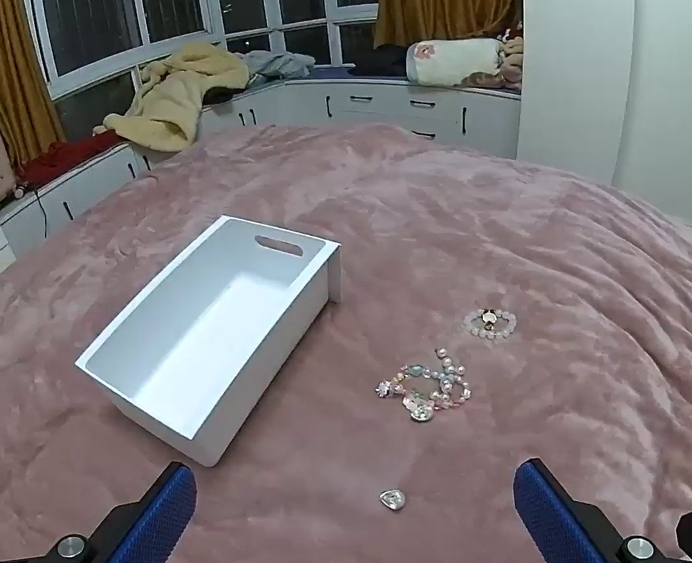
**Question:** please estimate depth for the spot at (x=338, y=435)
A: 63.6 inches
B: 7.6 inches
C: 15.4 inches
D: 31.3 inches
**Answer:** C: 15.4 inches

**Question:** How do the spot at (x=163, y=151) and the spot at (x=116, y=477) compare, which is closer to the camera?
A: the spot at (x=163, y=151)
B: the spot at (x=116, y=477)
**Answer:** B: the spot at (x=116, y=477)

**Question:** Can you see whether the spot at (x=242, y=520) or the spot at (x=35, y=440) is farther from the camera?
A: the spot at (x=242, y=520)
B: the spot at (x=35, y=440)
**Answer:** B: the spot at (x=35, y=440)

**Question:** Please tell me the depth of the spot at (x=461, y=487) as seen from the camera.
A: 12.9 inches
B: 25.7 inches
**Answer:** A: 12.9 inches

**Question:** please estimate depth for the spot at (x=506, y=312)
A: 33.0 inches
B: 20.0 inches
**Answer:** B: 20.0 inches

